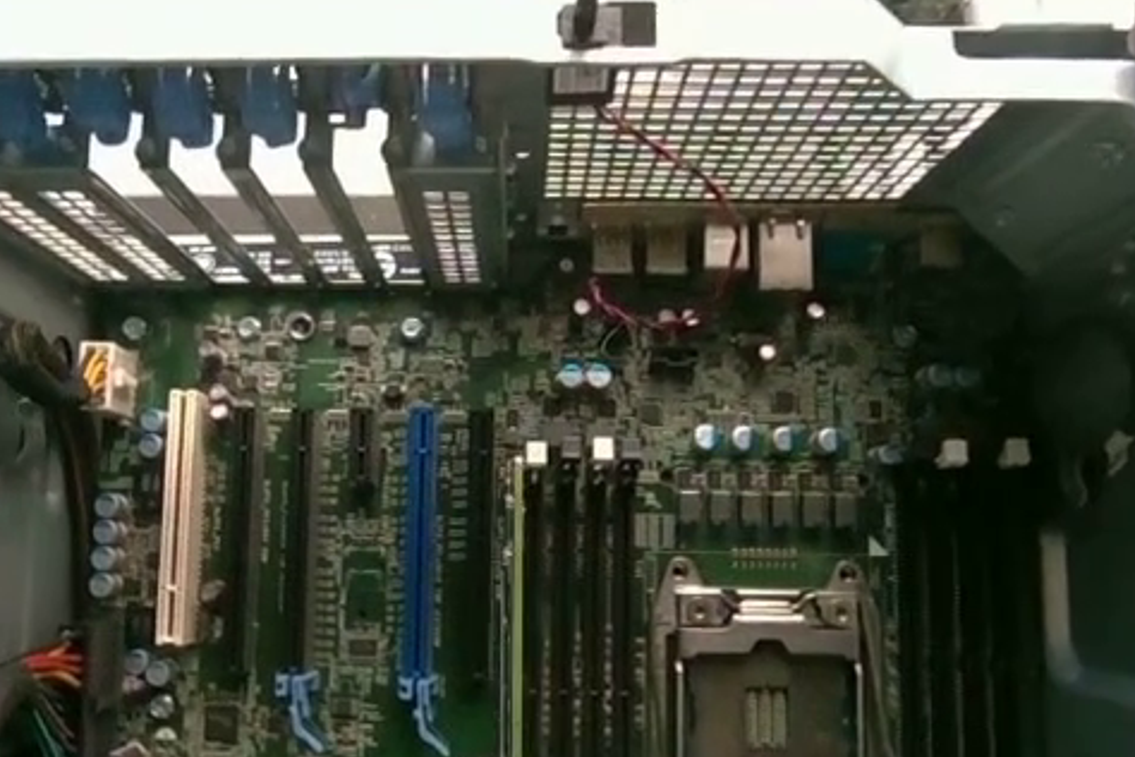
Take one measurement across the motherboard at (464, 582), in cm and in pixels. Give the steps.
Actual span: about 27.1 cm
Edge pixels: (94, 593), (901, 571)
Span in pixels = sqrt((901 - 94)^2 + (593 - 571)^2) = 807 px
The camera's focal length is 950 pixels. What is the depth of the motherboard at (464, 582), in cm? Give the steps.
Distance from the camera = focal length * actual span / span in pixels = 950 * 27.1 / 807 = 31.9 cm
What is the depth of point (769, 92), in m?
0.224
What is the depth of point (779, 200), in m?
0.292
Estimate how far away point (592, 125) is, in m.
0.243
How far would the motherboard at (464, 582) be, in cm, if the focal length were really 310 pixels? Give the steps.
Distance from the camera = focal length * actual span / span in pixels = 310 * 27.1 / 807 = 10.4 cm
